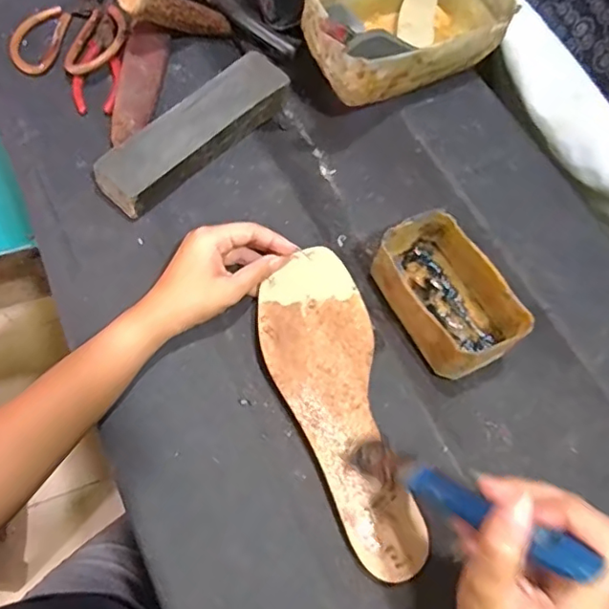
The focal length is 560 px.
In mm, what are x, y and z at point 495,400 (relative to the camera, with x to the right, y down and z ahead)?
(154, 78, 485)

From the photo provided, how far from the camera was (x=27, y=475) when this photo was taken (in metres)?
0.349

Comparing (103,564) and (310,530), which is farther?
(103,564)

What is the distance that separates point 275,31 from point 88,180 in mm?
261

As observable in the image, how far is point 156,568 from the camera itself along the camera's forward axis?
1.204ft

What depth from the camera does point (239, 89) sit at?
0.503 meters

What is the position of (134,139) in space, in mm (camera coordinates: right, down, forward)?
(-147, -142, 469)

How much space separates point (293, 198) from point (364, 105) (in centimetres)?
13.1

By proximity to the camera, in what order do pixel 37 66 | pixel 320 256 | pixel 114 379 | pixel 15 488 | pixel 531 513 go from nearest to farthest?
1. pixel 531 513
2. pixel 15 488
3. pixel 114 379
4. pixel 320 256
5. pixel 37 66

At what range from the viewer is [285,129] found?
0.576 meters

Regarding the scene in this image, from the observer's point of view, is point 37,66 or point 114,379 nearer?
point 114,379

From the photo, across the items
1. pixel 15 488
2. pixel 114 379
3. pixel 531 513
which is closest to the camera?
pixel 531 513

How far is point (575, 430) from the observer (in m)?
0.470

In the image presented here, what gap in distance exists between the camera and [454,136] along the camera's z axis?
0.556m

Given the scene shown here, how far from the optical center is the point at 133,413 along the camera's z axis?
0.403 metres

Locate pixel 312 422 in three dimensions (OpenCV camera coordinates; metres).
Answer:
(0.003, 0.084, 0.409)

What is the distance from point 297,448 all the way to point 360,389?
0.064 m

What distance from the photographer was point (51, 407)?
1.188 feet

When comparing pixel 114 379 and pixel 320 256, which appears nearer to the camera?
pixel 114 379

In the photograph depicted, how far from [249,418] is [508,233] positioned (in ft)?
0.939

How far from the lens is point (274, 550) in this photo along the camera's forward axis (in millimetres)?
386

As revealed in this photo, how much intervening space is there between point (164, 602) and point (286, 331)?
0.668 ft

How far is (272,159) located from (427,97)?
0.561ft
